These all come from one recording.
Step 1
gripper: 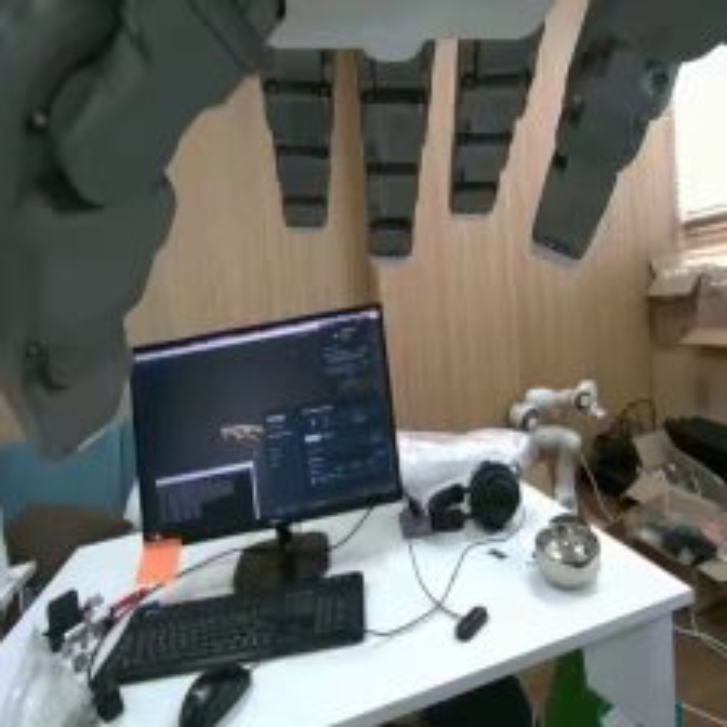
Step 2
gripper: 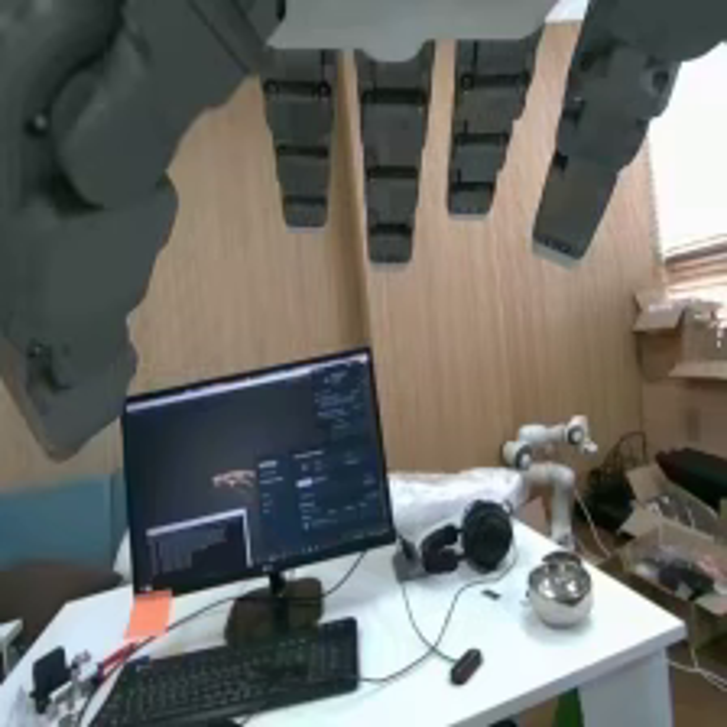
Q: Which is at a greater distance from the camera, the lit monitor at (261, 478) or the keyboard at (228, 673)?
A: The lit monitor
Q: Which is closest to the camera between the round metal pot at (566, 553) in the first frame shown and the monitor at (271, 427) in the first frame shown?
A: The round metal pot
